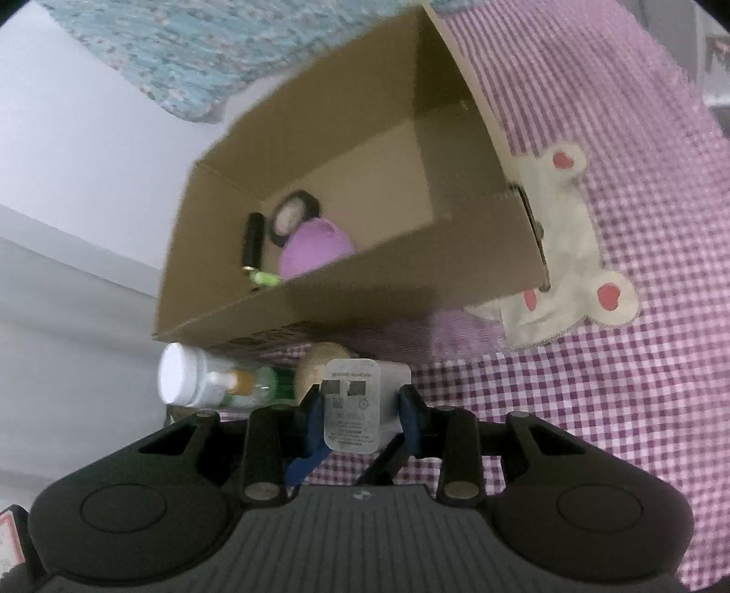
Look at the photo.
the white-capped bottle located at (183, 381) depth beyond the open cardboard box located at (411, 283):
45 millimetres.
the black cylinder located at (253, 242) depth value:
365 millimetres.
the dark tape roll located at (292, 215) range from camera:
342 millimetres.
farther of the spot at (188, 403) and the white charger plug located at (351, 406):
The spot at (188, 403).
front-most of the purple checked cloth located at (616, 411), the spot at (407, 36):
The purple checked cloth located at (616, 411).
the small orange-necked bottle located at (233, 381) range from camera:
231 millimetres.
